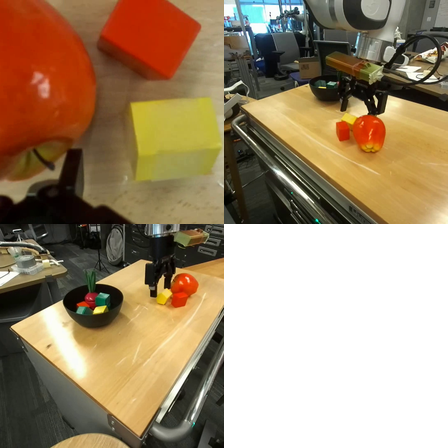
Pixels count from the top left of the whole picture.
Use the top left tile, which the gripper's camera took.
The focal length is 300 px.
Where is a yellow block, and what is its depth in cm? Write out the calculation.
Pixel: (175, 133)
Endpoints: (133, 142), (220, 135)
Size in the image = √((220 − 133)² + (142 − 135)²) = 87 px
Physical size ≈ 4.1 cm
Distance = focal length × physical size ÷ size in the image = 300 × 4.1 ÷ 87 = 14.1 cm
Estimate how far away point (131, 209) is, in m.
0.184
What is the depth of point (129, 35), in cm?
12.7
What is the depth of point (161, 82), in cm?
17.0
